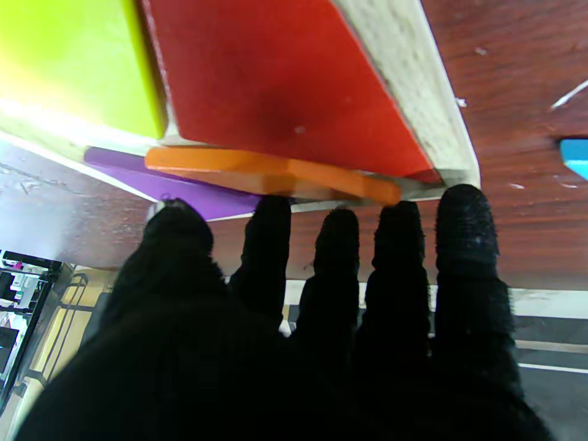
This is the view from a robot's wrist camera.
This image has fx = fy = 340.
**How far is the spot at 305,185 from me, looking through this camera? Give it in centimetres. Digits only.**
12.5

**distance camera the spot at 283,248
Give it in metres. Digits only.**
0.134

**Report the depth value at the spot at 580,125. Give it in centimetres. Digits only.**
10.3

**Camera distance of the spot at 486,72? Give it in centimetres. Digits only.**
8.8

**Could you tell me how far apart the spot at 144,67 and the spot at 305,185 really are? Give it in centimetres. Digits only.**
6.4

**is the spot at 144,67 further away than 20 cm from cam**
nope

